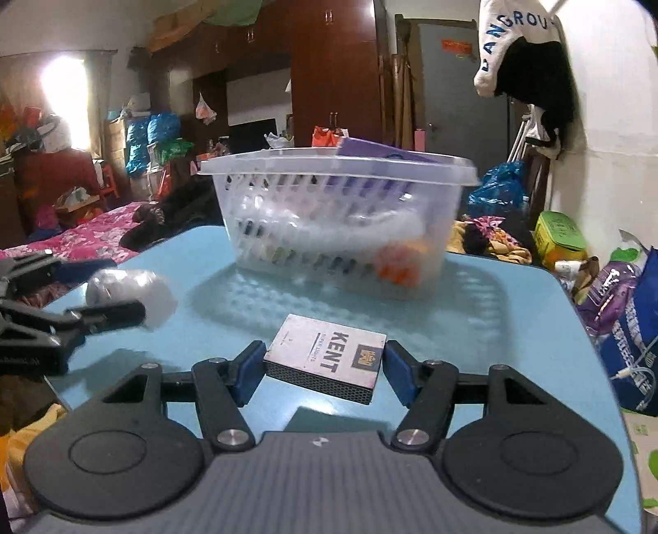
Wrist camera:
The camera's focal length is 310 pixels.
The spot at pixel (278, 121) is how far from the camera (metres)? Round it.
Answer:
2.83 m.
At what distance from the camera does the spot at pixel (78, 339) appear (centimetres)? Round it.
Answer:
12 cm.
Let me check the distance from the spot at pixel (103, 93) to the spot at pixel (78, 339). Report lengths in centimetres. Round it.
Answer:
391 cm.
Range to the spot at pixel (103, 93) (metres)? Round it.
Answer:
2.33 m.
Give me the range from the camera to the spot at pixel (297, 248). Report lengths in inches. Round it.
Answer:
12 in.
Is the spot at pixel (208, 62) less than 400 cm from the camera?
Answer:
Yes.
